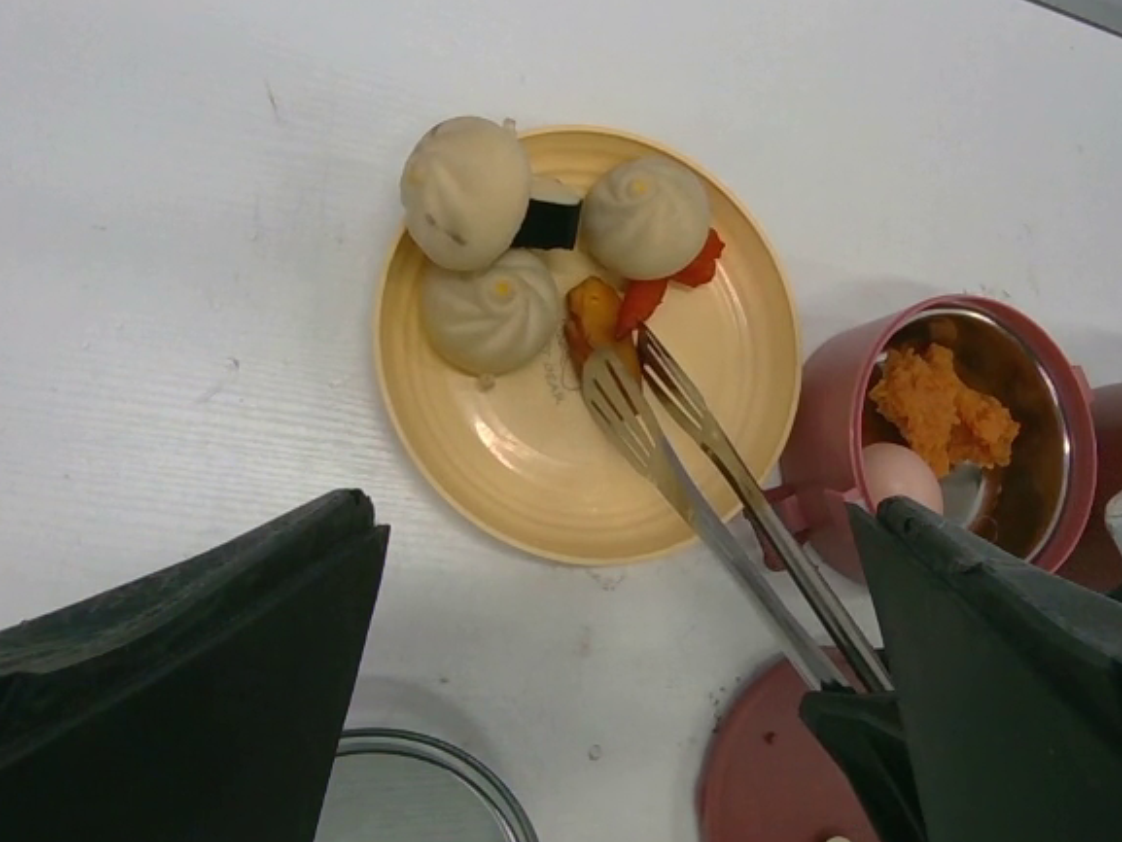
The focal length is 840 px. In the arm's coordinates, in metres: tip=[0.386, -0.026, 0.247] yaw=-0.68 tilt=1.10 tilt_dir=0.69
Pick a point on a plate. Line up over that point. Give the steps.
Plate: pixel (514, 457)
Spot straight below the gripper: (441, 540)
Gap right in the picture ≈ 0.030 m
Gap up in the picture ≈ 0.037 m
Picture right, in the arm's axes = (cos(yaw), sin(yaw)) = (cos(-0.68), sin(-0.68)) = (0.778, -0.629)
Picture up, in the arm's axes = (-sin(yaw), cos(yaw)) = (0.629, 0.778)
Move = gap right × picture right + gap up × picture up = 0.030 × (0.778, -0.629) + 0.037 × (0.629, 0.778) = (0.047, 0.010) m
Goal = tip + move = (0.386, -0.026) + (0.047, 0.010) = (0.433, -0.016) m
Length of the move = √(0.047² + 0.010²) = 0.048 m
Lined up to begin with (within 0.02 m)? 0.048 ≥ 0.02, so no
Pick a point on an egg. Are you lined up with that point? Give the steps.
Egg: pixel (899, 473)
Spot straight below the gripper: (441, 540)
Gap right in the picture ≈ 0.208 m
Gap up in the picture ≈ 0.035 m
Picture right, in the arm's axes = (cos(yaw), sin(yaw)) = (cos(-0.68), sin(-0.68)) = (0.778, -0.629)
Picture up, in the arm's axes = (-sin(yaw), cos(yaw)) = (0.629, 0.778)
Move = gap right × picture right + gap up × picture up = 0.208 × (0.778, -0.629) + 0.035 × (0.629, 0.778) = (0.184, -0.104) m
Goal = tip + move = (0.386, -0.026) + (0.184, -0.104) = (0.570, -0.130) m
Length of the move = √(0.184² + (-0.104)²) = 0.211 m
Lined up (within 0.02 m)? 0.211 ≥ 0.02, so no
